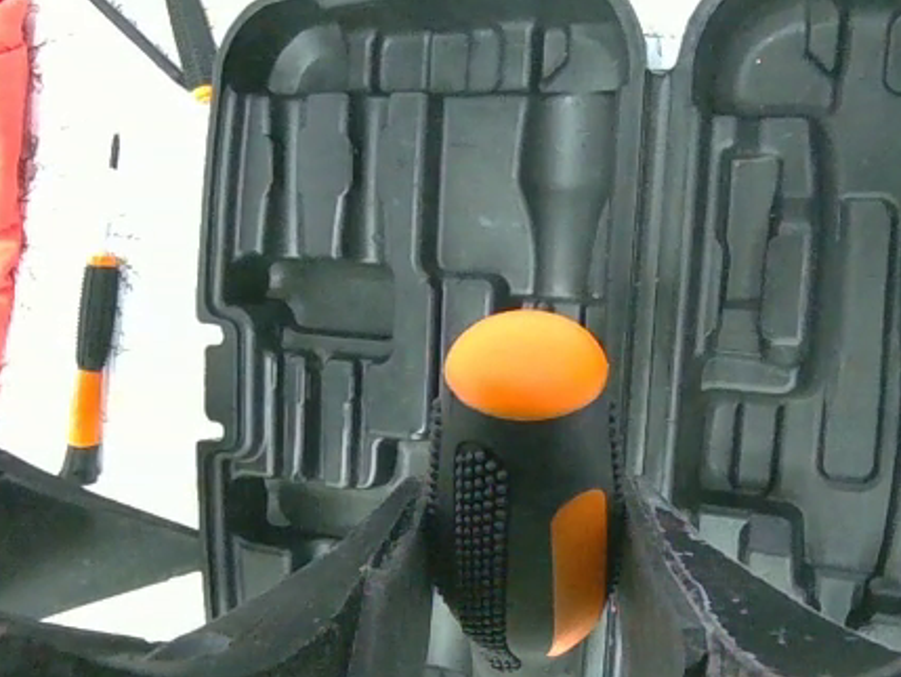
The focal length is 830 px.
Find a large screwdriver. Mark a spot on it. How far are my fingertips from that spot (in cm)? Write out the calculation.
Where the fingertips would meet: at (526, 495), depth ≈ 14.9 cm
Large screwdriver: at (526, 383), depth ≈ 11.0 cm
Ahead = object depth - fingertip depth = 11.0 - 14.9 = -3.9 cm
Right of the fingertips ≈ 0.0 cm
Down from the fingertips ≈ -2.0 cm
Distance = √(ahead² + right² + down²) = √((-3.9)² + 0.0² + (-2.0)²) = 4.4 cm
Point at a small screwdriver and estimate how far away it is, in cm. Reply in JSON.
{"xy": [93, 375], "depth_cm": 32.8}
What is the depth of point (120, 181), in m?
0.323
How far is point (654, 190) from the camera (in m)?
0.220
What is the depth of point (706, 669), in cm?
7.0
